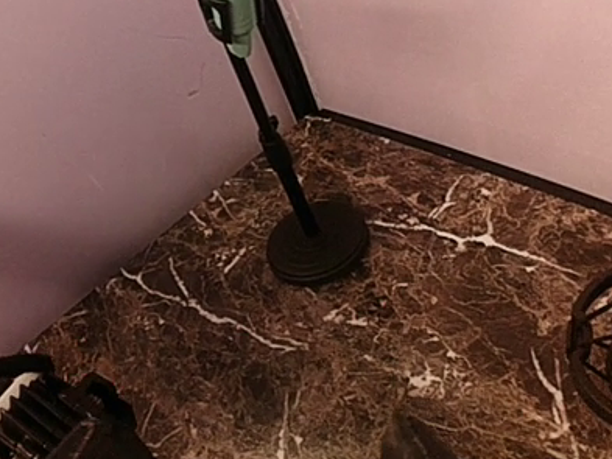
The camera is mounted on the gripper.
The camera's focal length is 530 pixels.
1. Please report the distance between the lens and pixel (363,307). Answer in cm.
50.2 centimeters
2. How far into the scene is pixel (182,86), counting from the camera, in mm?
681 millimeters
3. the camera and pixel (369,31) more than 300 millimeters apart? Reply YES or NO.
YES
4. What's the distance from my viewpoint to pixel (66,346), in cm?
58.1 centimeters
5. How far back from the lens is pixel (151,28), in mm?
620 millimeters
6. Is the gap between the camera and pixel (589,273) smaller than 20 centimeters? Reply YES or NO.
NO
